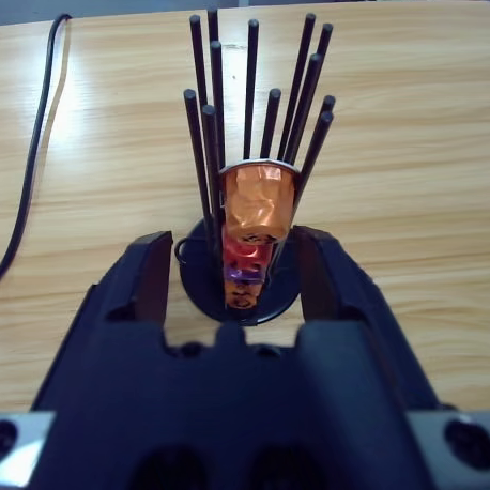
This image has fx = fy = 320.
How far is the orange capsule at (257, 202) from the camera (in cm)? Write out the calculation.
Real size ~ 2.3 cm
Endpoints: (226, 202), (293, 202)
Size in pixels = 293 - 226 = 67 px
Depth = focal length * real size / size in pixels = 320 * 2.3 / 67 = 11.0 cm
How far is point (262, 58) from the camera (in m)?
0.381
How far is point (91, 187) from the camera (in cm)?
31.3
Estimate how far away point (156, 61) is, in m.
0.377
